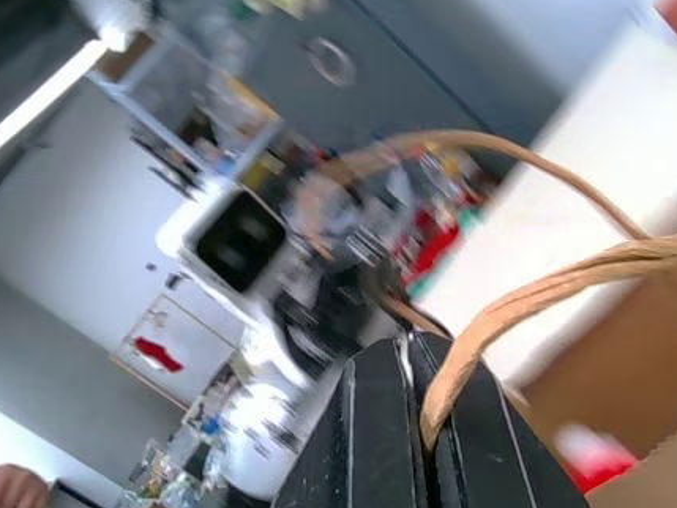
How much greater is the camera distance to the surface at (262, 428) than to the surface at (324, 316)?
~0.061 m

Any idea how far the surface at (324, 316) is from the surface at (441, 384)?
~0.181 m

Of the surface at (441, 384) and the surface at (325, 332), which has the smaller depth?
the surface at (441, 384)

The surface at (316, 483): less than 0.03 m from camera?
no

